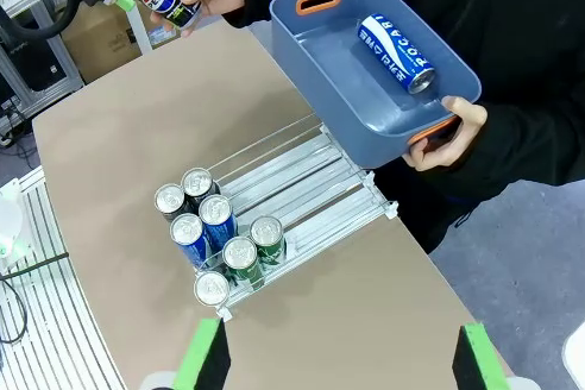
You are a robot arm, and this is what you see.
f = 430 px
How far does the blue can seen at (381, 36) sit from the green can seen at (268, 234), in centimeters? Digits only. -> 34.3
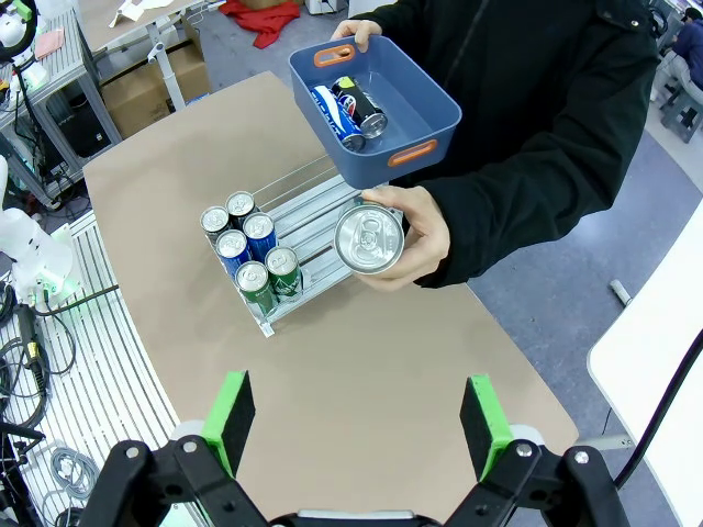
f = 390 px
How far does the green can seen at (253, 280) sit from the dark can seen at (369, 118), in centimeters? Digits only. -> 30.8
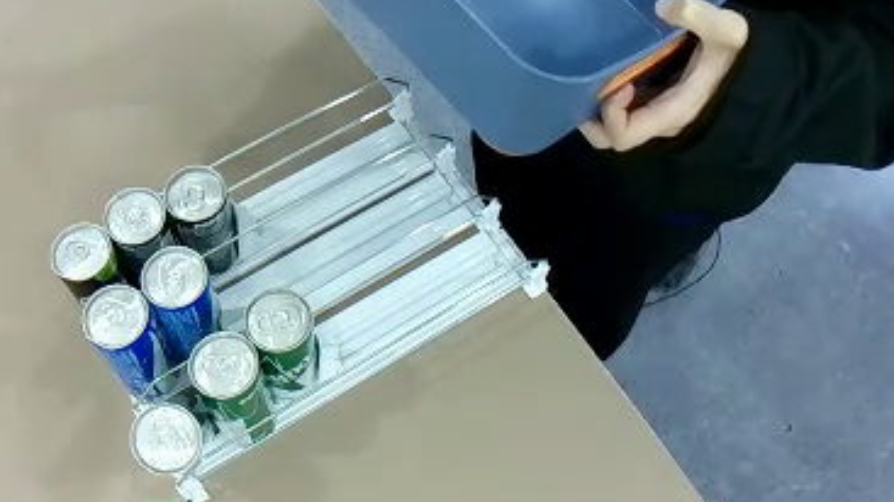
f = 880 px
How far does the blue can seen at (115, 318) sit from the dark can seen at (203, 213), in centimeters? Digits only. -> 11.5
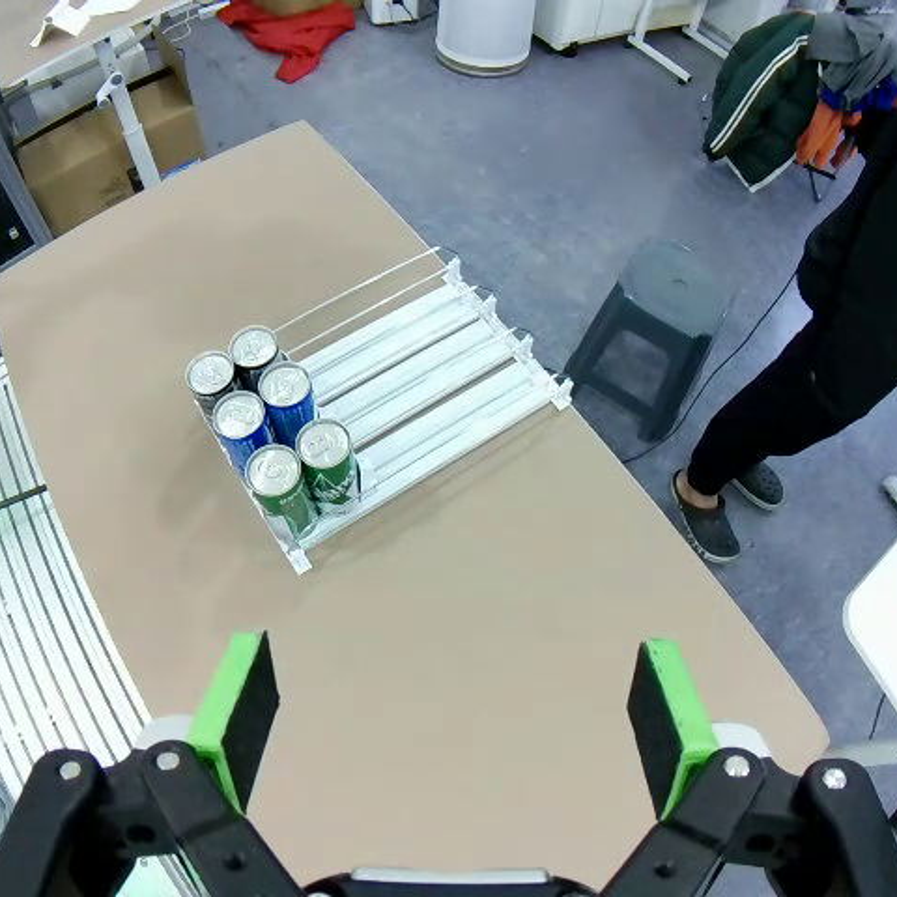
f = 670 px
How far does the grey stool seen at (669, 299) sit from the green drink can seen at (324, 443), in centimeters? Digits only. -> 112.6
